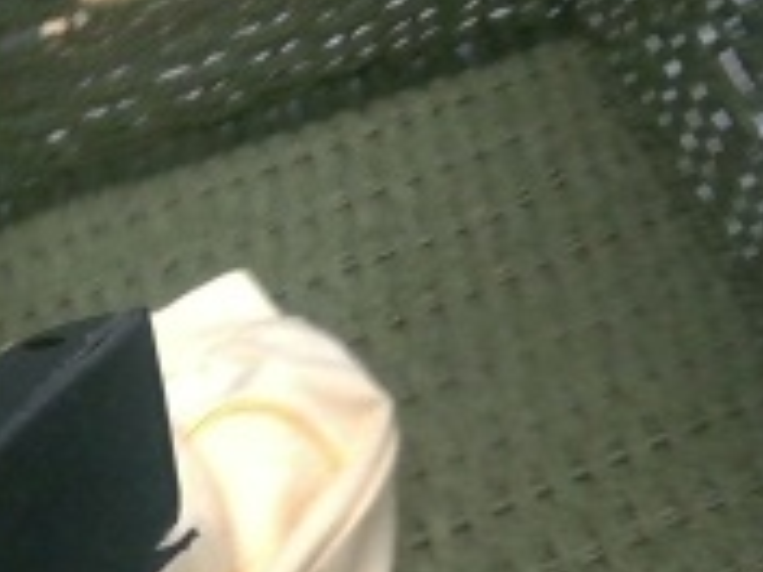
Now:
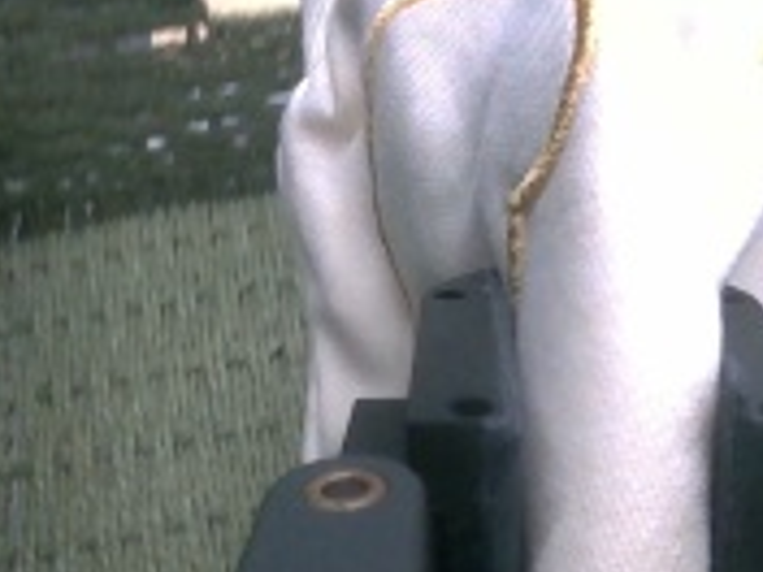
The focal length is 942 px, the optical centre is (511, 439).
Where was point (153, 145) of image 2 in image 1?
[55, 138]
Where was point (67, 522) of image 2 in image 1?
hidden
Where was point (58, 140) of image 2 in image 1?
out of view
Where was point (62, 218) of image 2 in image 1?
out of view
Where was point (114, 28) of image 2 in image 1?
out of view
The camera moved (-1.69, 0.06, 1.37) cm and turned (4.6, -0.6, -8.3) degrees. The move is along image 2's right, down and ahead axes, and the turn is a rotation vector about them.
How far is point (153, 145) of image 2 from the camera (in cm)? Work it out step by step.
In image 1: (55, 138)
Lens distortion: small
Without the rotation = (55, 138) rotated by (-4.6, 0.6, 8.3) degrees = (119, 161)
Parallax in x = 119 − 153 = -34 px
Pixels from centre = 119 − 511 = -392 px
Depth = (focal length × move right − pixels from centre × move ahead) ÷ parallax = (942 × (-1.69) − (-392) × 1.37) ÷ (-34) = (-1591.98 − (-537.04)) ÷ (-34) = -1054.94 ÷ (-34) = 31.0 cm
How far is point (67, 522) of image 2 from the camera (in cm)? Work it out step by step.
In image 1: hidden, so can't triangulate
Depth ≈ 26.0 cm
